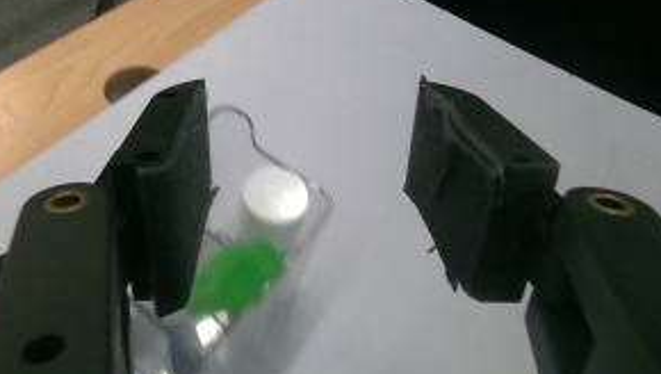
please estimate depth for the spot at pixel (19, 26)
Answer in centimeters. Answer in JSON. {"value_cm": 122.1}
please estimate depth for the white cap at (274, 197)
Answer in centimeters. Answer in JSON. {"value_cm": 21.2}
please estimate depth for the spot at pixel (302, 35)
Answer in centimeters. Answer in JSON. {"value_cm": 40.3}
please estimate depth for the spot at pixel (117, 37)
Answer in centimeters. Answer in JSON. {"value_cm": 38.4}
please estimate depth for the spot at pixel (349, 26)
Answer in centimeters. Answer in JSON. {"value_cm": 42.2}
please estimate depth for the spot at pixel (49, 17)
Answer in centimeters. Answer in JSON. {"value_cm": 127.0}
